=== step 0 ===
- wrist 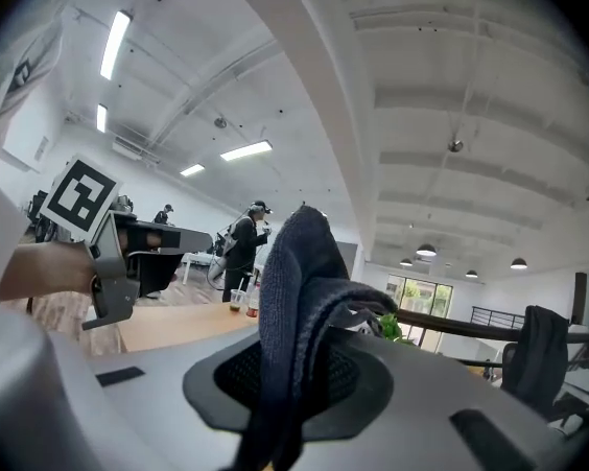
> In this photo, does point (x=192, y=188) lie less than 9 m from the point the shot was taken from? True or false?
true
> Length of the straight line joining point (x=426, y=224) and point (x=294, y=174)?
Roughly 4.4 m in a straight line.
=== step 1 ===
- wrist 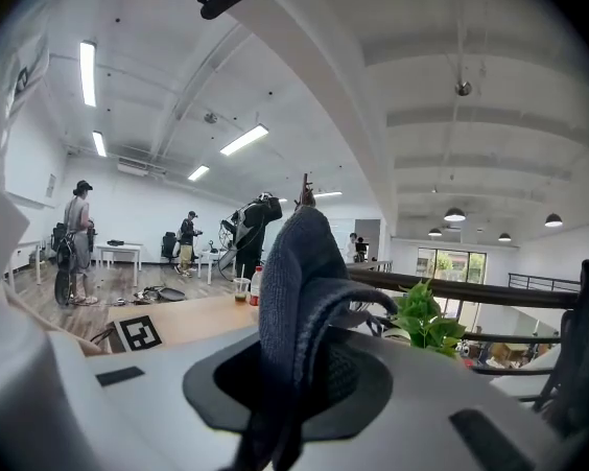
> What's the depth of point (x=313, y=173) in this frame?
Close to 4.9 m.
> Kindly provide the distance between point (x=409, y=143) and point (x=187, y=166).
Close to 6.2 m.
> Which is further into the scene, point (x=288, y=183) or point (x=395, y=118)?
It's point (x=288, y=183).
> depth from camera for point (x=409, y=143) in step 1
Maybe 2.7 m.
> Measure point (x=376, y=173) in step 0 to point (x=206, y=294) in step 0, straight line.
I'd say 4.6 m.
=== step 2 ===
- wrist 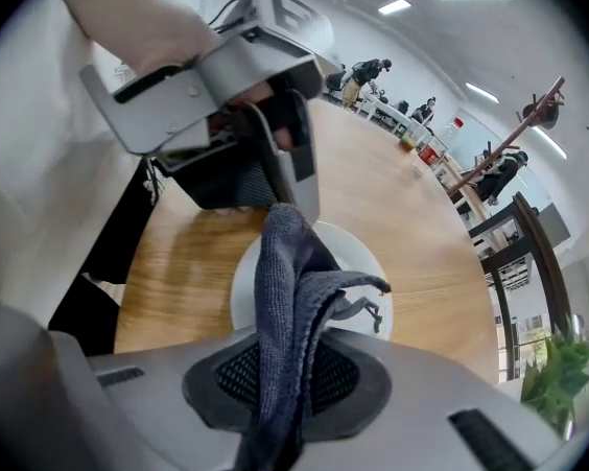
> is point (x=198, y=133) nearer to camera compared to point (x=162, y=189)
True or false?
true
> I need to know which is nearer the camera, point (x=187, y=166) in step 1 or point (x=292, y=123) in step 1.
I'd say point (x=292, y=123) in step 1.
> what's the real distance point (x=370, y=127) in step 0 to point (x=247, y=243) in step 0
It comes to 2.7 m.
